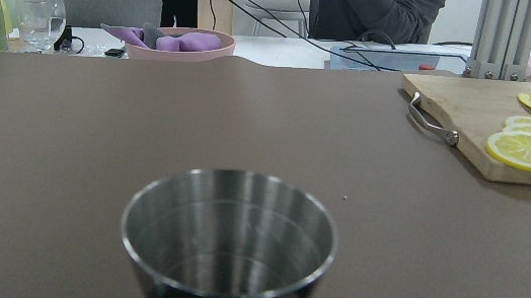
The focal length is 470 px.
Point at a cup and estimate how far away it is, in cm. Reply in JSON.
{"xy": [231, 248], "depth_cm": 12.6}
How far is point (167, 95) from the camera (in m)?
0.528
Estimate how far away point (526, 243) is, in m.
0.292
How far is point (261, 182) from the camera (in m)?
0.124
